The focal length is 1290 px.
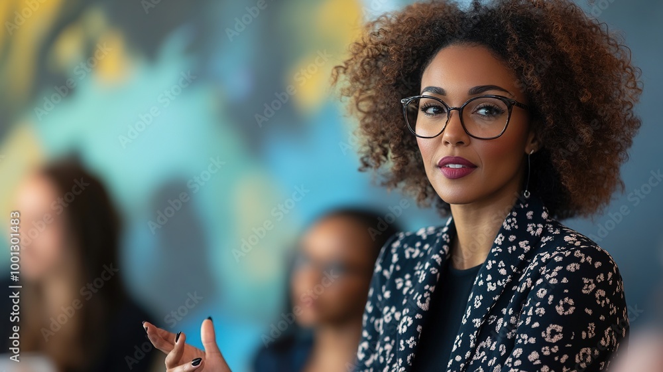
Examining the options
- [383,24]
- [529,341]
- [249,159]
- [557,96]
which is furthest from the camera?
[249,159]

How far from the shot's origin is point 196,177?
4980mm

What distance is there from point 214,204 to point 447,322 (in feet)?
6.96

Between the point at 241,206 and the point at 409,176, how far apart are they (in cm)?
143

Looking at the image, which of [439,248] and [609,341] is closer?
[609,341]

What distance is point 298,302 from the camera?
4785 mm

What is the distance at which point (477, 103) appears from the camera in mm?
2814

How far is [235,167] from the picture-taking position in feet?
16.2

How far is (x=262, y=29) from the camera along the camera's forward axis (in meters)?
4.87

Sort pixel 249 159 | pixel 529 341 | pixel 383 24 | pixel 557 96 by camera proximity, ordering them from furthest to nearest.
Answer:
1. pixel 249 159
2. pixel 383 24
3. pixel 557 96
4. pixel 529 341

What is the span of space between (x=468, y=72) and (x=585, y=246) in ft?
1.68

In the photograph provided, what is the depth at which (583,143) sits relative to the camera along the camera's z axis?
298 centimetres

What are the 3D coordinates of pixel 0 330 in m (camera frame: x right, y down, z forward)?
(-1.28, 0.56, 4.98)

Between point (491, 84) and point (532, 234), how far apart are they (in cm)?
34

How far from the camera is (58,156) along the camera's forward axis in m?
5.03

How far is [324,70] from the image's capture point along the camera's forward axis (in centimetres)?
477

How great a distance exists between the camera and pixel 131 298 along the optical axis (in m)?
5.04

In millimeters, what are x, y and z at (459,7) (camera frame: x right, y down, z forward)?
(327, -456, 3312)

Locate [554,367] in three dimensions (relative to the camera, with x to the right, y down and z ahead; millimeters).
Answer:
(418, 340, 2422)

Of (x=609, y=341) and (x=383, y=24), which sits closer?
(x=609, y=341)

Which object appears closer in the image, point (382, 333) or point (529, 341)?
point (529, 341)

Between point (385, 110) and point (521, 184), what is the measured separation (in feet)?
1.98

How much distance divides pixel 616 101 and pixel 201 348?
2533mm
